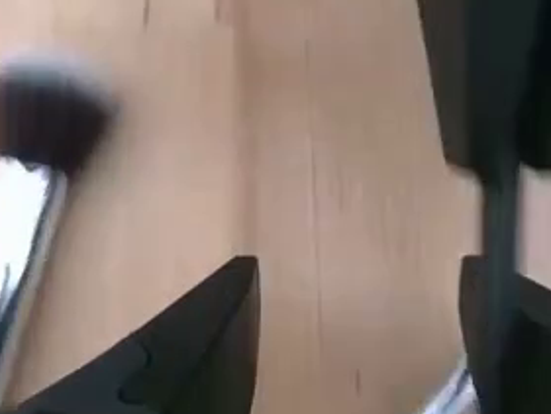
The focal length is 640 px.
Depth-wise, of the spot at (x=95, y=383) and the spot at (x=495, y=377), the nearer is the spot at (x=95, y=383).
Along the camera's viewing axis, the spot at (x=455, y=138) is 0.077 m out.
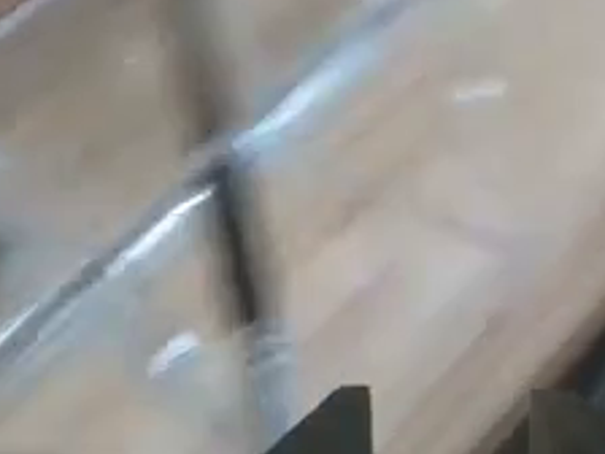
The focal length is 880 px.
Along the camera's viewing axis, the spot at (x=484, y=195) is 0.296 m out.
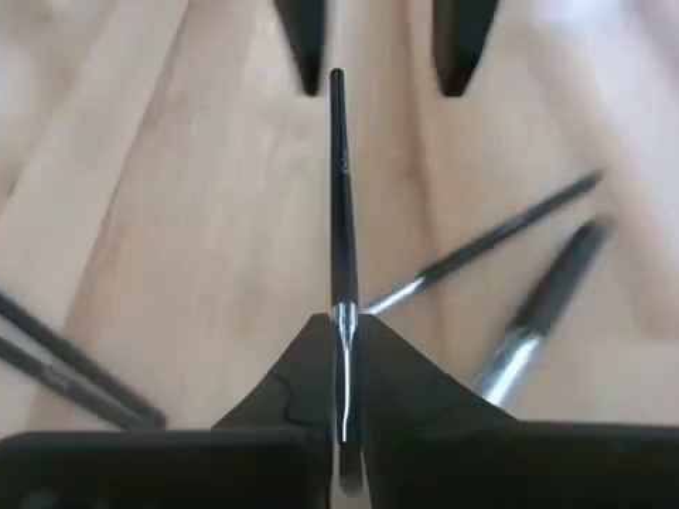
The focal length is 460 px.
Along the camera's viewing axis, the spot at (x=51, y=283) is 0.166 m out.
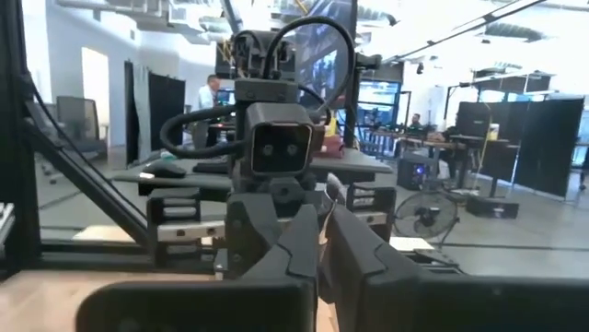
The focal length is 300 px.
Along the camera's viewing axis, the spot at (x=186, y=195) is 0.204 m out.
